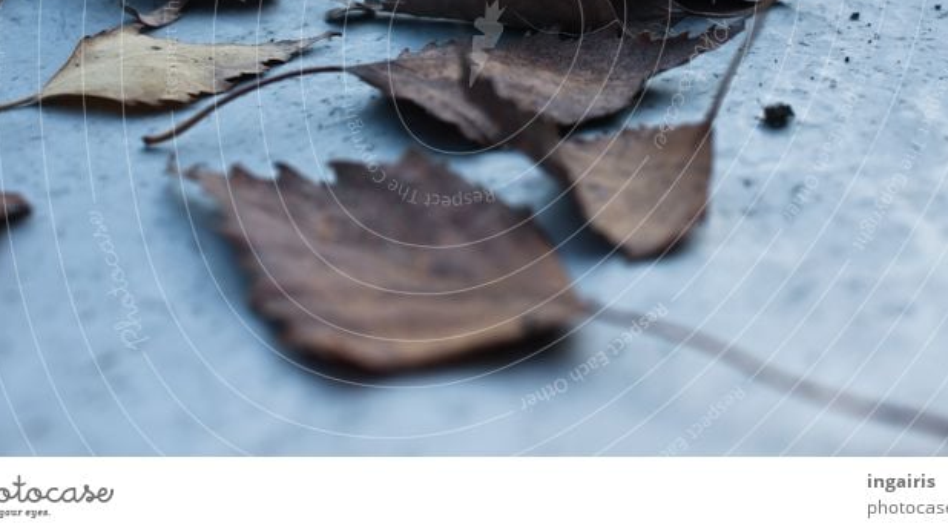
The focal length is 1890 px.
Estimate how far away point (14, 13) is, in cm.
24.5
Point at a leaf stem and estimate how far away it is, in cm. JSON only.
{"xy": [806, 385], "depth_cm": 17.6}
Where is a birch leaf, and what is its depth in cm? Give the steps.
Pixel: (391, 262)
Opposite edges: (223, 229), (582, 302)
Apparent size = sqrt((582 - 223)^2 + (302 - 229)^2) = 366 px
Actual size ≈ 3.5 cm
Distance from the camera = focal length * actual size / apparent size = 1890 * 3.5 / 366 = 18.1 cm
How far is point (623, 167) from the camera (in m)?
0.192
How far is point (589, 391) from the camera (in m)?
0.176
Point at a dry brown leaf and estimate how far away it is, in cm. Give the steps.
Pixel: (513, 74)
Opposite edges: (144, 138), (738, 28)
Apparent size = sqrt((738 - 144)^2 + (138 - 28)^2) = 604 px
Actual size ≈ 6.7 cm
Distance from the camera = focal length * actual size / apparent size = 1890 * 6.7 / 604 = 21.0 cm
